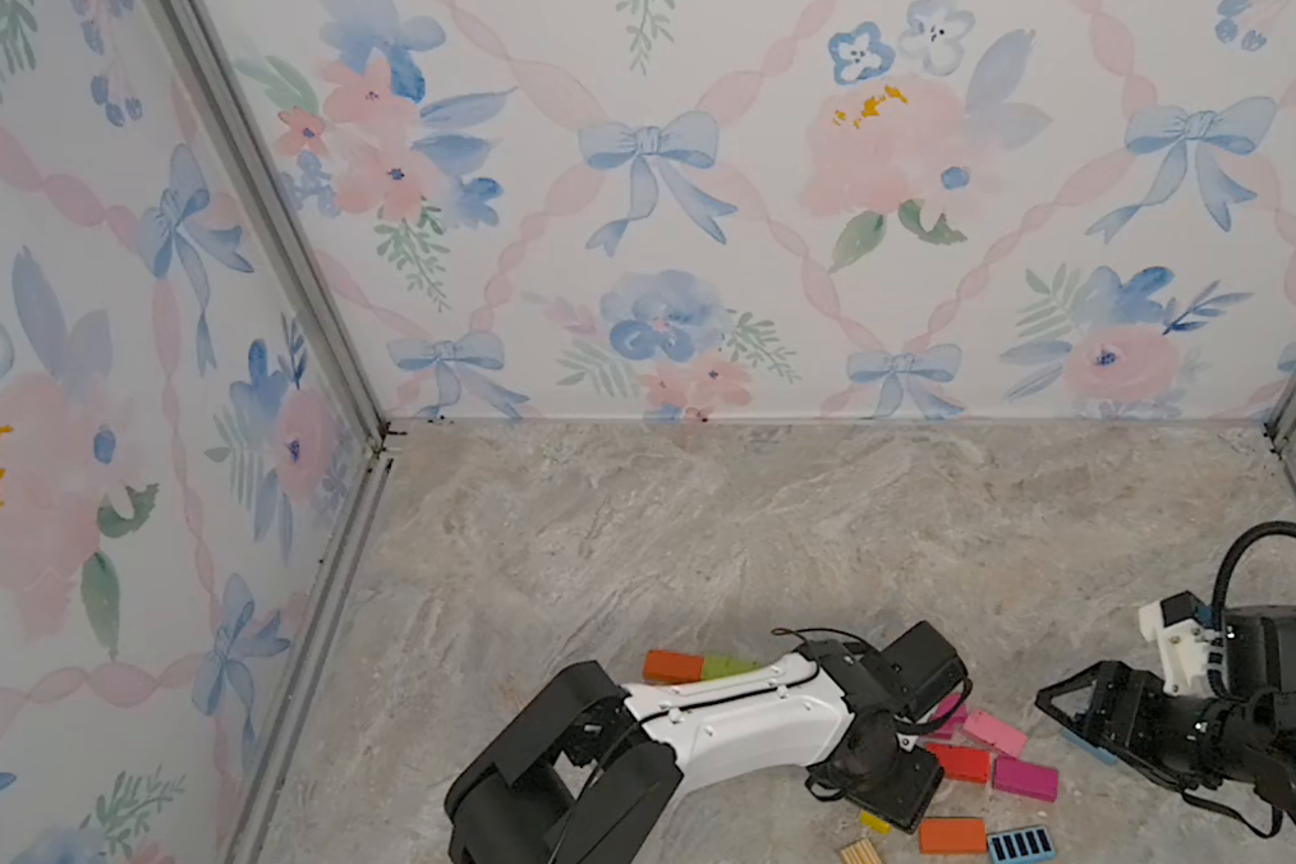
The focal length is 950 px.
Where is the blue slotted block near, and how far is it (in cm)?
(1032, 845), 88.2 cm
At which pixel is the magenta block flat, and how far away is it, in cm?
(1012, 773), 93.5 cm
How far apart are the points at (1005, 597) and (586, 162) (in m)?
0.653
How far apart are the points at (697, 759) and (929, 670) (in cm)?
26.7
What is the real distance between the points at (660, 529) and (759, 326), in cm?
27.7
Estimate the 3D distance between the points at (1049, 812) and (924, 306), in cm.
59.1
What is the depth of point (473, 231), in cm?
105.5
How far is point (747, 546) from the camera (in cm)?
112.0
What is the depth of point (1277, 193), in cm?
102.2
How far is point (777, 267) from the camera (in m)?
1.097
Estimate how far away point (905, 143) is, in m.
0.989
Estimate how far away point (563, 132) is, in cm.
97.1
